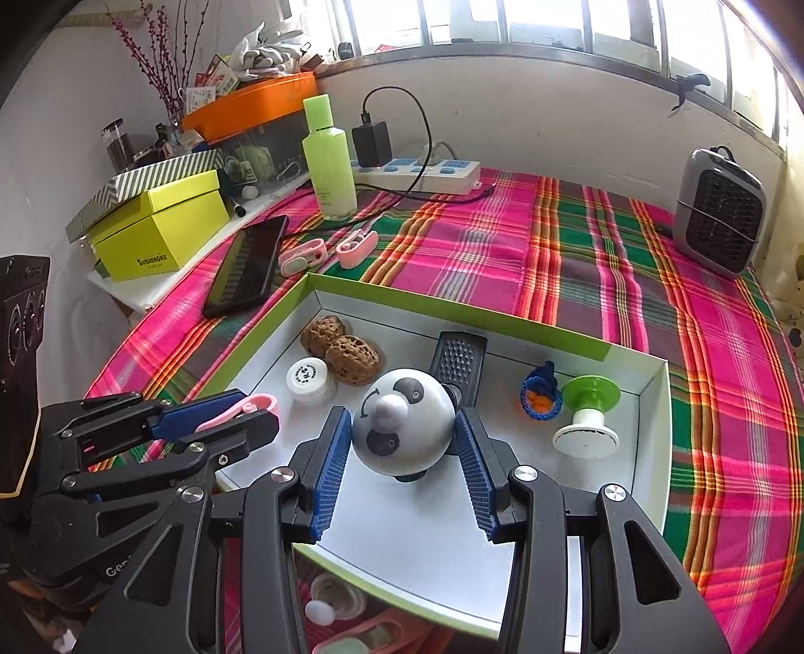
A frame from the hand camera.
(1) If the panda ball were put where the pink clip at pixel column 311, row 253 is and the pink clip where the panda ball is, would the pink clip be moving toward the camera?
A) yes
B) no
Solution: A
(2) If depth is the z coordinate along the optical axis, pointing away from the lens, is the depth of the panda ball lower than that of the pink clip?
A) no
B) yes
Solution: B
